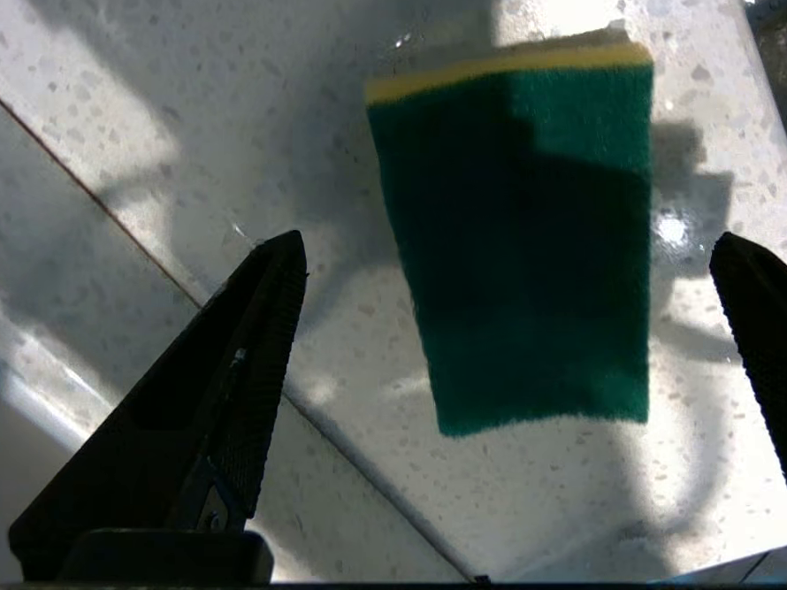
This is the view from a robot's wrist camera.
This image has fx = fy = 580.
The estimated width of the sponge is 57 mm.
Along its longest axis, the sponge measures 95 mm.
